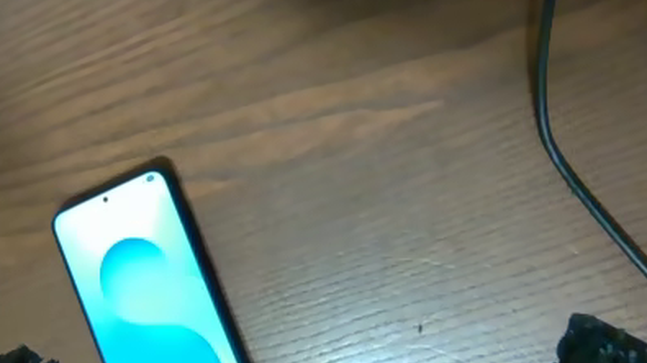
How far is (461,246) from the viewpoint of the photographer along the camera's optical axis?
0.806 feet

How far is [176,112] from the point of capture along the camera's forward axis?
268mm

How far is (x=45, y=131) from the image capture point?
281 millimetres

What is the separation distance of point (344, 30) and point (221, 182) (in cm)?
9.5

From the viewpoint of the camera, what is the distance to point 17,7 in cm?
28.3

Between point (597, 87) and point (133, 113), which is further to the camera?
point (133, 113)

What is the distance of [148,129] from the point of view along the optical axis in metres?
0.271

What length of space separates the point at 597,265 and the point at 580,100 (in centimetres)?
7.1

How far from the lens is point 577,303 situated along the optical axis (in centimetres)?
23.8

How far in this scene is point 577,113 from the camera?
0.237 meters

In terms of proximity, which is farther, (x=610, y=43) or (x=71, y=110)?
(x=71, y=110)

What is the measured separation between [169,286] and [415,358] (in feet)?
0.405

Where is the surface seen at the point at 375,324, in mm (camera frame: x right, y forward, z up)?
(24, 252, -68)

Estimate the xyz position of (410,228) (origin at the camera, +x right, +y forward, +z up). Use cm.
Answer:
(3.9, 24.9, -2.2)

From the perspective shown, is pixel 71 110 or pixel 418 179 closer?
pixel 418 179

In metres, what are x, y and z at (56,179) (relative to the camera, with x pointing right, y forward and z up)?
(-0.146, 0.280, 0.001)

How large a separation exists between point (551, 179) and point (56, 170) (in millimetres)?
248

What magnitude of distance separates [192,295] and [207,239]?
0.029 metres

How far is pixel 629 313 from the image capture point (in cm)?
23.4

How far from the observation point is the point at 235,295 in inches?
10.39

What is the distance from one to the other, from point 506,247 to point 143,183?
0.175 m
